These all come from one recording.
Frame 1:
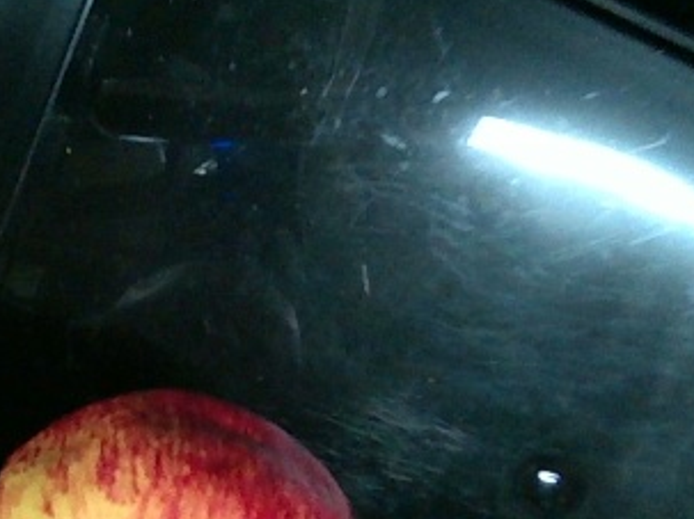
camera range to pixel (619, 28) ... 21.3 cm
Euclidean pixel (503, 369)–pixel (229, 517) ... 11.1 cm
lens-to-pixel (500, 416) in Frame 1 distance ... 22.5 cm
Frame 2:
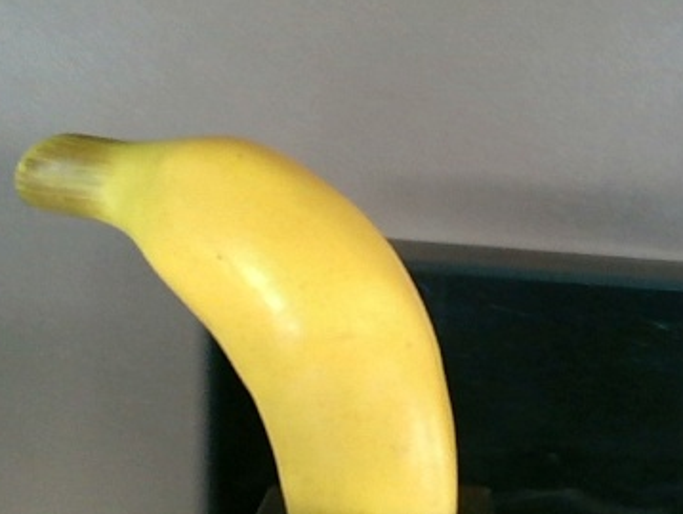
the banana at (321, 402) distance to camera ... 13.4 cm
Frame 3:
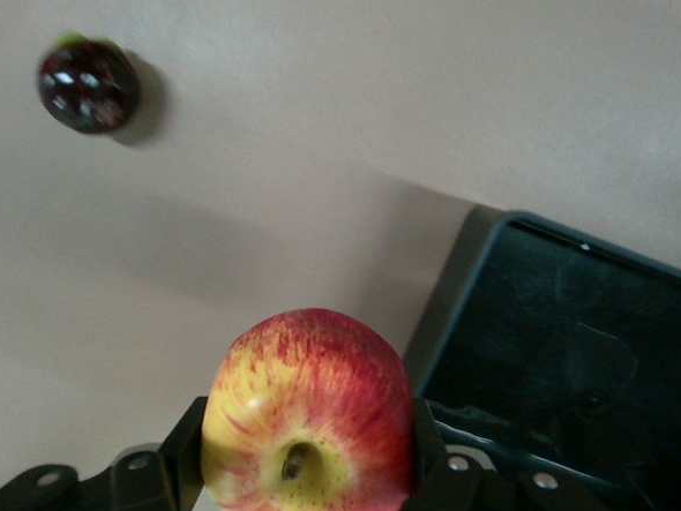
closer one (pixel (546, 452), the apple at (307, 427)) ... The apple at (307, 427)
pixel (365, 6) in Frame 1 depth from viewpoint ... 20.6 cm
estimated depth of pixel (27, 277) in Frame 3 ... 37.1 cm
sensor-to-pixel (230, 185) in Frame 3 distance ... 33.5 cm
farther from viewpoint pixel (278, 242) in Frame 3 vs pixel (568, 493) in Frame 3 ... Pixel (278, 242) in Frame 3
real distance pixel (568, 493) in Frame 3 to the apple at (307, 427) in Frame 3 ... 6.6 cm
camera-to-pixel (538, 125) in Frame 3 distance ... 30.4 cm
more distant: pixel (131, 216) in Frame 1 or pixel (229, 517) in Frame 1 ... Pixel (131, 216) in Frame 1
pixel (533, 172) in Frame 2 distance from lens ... 36.0 cm
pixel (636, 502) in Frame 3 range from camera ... 36.3 cm
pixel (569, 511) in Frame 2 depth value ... 38.8 cm
